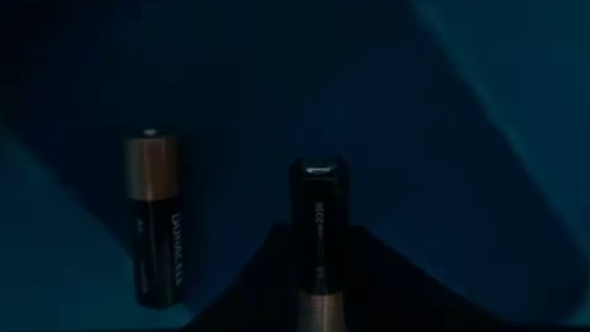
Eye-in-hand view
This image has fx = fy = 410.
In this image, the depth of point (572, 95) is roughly 112 millimeters.
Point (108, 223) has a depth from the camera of 119 millimeters.
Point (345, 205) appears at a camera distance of 96 millimeters.
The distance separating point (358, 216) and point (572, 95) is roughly 66 millimeters.
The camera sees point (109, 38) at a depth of 106 millimeters.
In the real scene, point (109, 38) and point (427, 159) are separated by 91 millimeters, point to point.
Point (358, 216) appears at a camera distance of 119 millimeters.
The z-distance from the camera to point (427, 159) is 116 millimeters.
